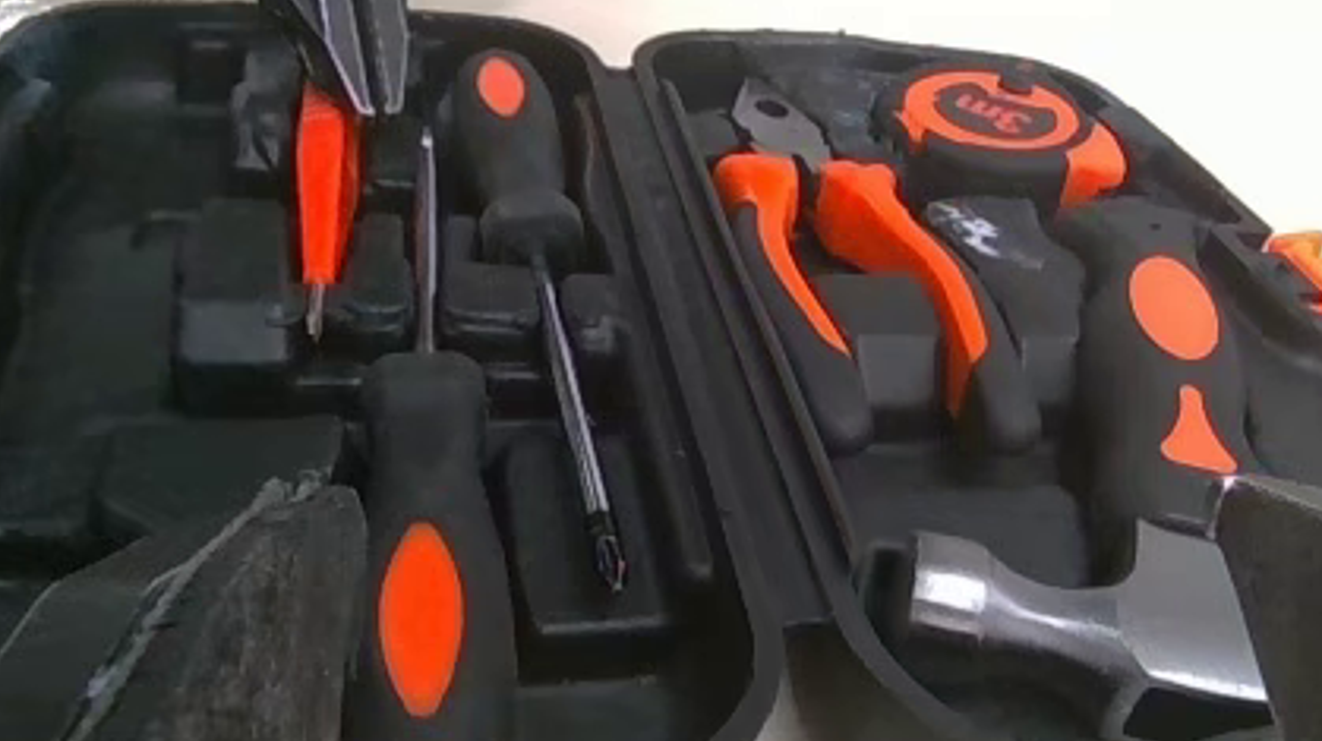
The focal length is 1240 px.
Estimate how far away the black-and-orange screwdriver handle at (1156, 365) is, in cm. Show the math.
True size ≈ 3.0 cm
Edge pixels: (1081, 377), (1233, 353)
Size in pixels = √((1233 - 1081)² + (377 - 353)²) = 154 px
Distance from the camera = focal length · true size / size in pixels = 1240 · 3.0 / 154 = 24.2 cm
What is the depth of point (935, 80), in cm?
33.0
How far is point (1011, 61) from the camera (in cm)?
35.6
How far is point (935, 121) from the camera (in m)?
0.311
